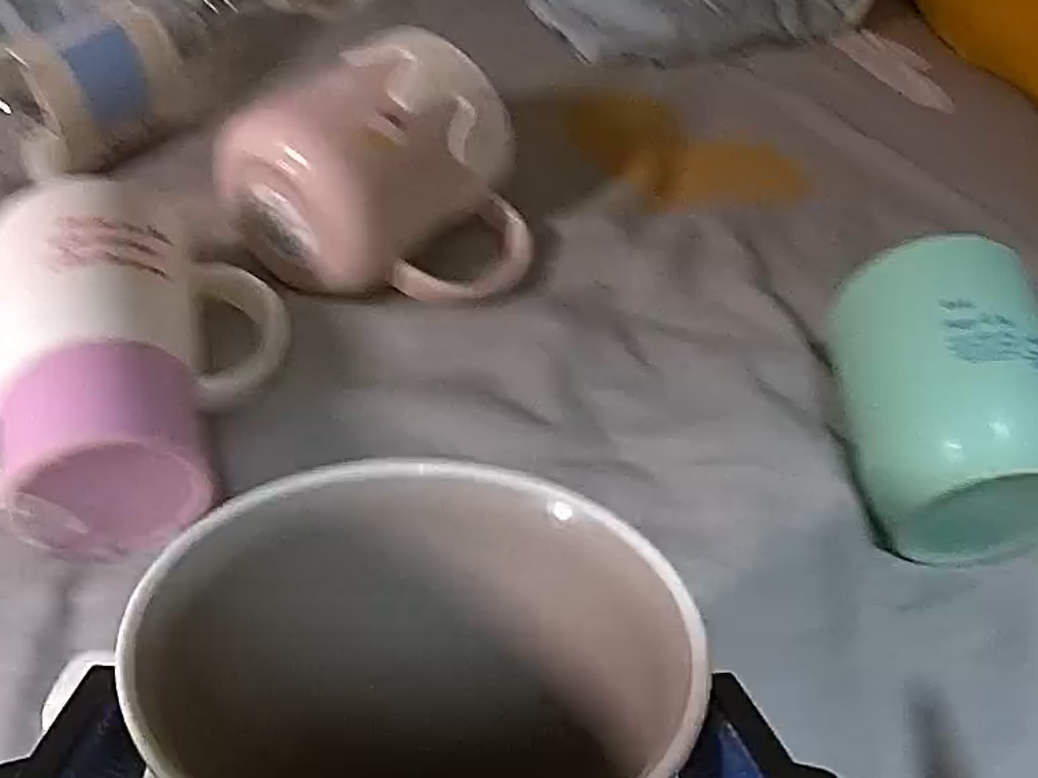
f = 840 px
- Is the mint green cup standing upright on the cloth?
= No, it's on its side.
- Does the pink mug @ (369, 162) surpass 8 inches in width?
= Nope.
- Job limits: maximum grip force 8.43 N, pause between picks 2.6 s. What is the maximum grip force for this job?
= 8.43 N
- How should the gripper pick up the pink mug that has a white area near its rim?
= Approach it slowly and grip the handle or the body gently, since the mug is lying on its side and could roll.
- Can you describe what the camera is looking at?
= Several mugs and cups lie on a wrinkled, greyish cloth, and another one with a pale rim is close to the camera between the gripper's jaws. The cloth has an orange-brown patch on it, and parts of the view are blurry.
